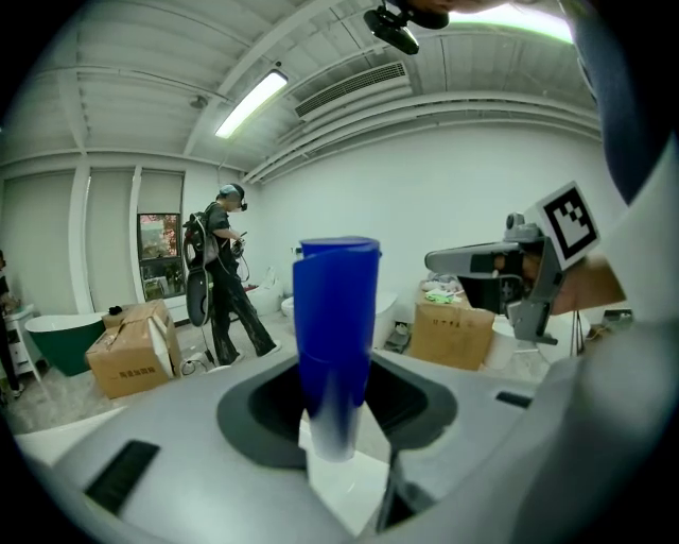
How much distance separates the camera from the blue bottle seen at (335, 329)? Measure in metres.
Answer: 0.07
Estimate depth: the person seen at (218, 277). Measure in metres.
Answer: 1.11
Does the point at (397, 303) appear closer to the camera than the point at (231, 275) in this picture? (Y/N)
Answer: N
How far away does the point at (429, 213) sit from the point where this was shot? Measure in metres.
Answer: 1.57
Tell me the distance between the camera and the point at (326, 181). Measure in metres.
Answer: 2.18
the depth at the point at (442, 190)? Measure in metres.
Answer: 1.45
